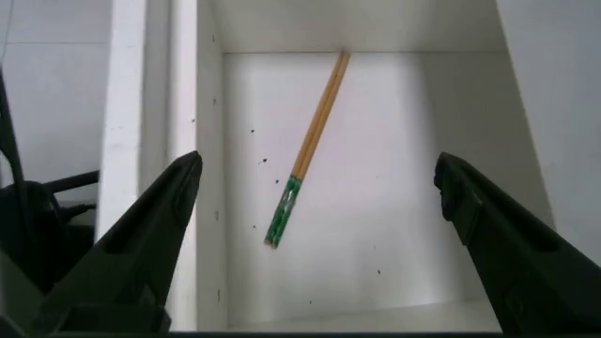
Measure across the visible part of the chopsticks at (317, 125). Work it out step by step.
True span ~ 22.5 cm
Endpoints: (270, 244), (347, 52)
Span in pixels = sqrt((347 - 270)**2 + (244 - 52)**2) = 207 px
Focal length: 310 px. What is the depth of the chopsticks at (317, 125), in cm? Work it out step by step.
Distance = focal length * true span / span in pixels = 310 * 22.5 / 207 = 33.7 cm
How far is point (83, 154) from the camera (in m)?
0.63
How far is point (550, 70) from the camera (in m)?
0.15
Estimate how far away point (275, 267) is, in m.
0.29
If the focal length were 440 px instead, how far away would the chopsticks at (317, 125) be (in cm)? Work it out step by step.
Distance = focal length * true span / span in pixels = 440 * 22.5 / 207 = 47.8 cm
